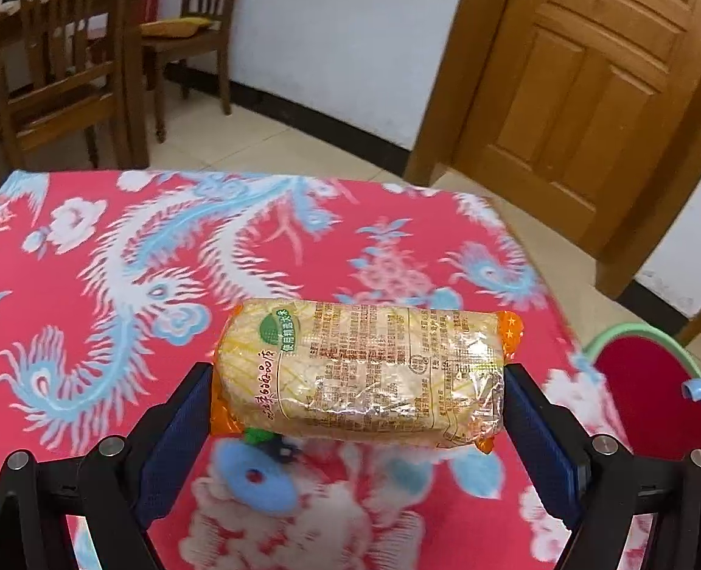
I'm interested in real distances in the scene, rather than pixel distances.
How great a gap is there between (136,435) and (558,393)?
268 mm

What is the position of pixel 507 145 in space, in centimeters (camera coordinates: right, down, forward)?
(64.8, -57.1, 138.4)

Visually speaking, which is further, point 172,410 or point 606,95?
point 606,95

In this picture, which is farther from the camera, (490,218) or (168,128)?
(168,128)

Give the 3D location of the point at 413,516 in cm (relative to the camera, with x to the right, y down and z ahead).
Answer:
(3.3, 12.5, 17.3)

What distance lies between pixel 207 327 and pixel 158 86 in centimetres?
142.0

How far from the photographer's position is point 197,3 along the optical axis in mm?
1283

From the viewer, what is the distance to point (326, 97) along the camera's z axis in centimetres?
143.8

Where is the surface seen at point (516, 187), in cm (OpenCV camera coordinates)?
(70.3, -40.9, 144.6)

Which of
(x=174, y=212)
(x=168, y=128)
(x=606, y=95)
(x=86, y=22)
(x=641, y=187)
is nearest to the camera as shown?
(x=174, y=212)

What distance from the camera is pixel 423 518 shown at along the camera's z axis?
0.17m

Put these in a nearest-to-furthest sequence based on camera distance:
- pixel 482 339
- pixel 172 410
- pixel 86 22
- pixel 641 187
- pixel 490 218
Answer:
pixel 172 410 → pixel 482 339 → pixel 490 218 → pixel 86 22 → pixel 641 187

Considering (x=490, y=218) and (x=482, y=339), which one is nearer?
(x=482, y=339)

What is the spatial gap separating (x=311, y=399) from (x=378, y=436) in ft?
0.07

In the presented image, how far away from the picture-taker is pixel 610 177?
1167 millimetres

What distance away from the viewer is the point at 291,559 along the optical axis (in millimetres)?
148

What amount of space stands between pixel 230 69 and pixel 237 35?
19.0 centimetres

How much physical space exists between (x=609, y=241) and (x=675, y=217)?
39.2 centimetres

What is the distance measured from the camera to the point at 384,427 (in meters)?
0.10

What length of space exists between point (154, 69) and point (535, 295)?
148.0 centimetres

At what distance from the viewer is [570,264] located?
130.0 cm

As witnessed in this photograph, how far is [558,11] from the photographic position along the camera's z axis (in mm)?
942

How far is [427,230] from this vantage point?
0.34 meters
